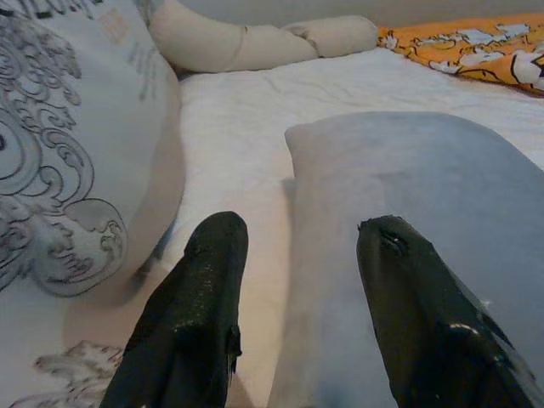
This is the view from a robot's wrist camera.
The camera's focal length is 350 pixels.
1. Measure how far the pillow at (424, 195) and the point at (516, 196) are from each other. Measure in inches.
2.4 inches
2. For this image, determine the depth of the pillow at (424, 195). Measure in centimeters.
25.1 centimeters
